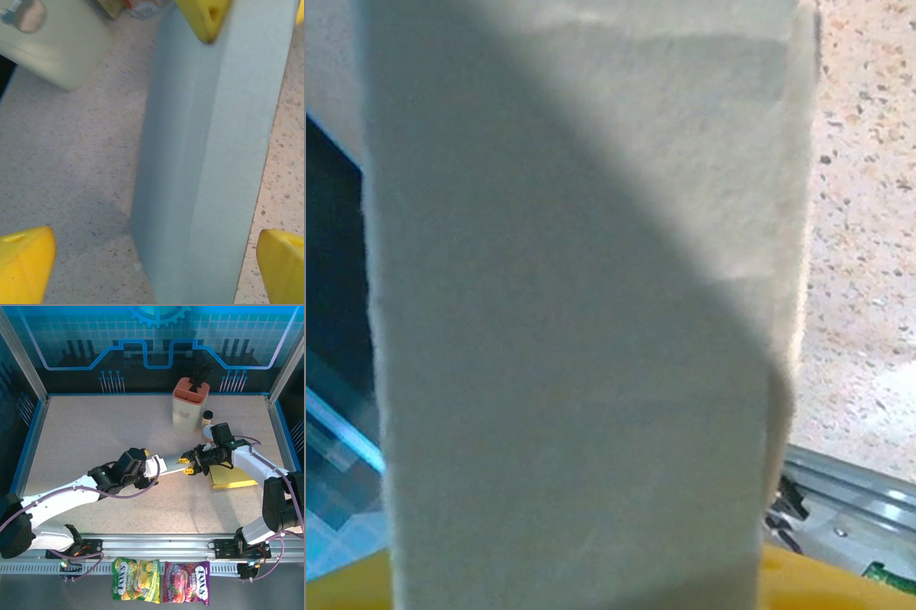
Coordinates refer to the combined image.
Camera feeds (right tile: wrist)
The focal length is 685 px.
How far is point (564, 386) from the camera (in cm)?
5.4
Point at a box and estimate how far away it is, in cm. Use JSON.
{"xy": [575, 267], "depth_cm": 5.3}
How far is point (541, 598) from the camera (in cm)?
5.6
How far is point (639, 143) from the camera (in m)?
0.05
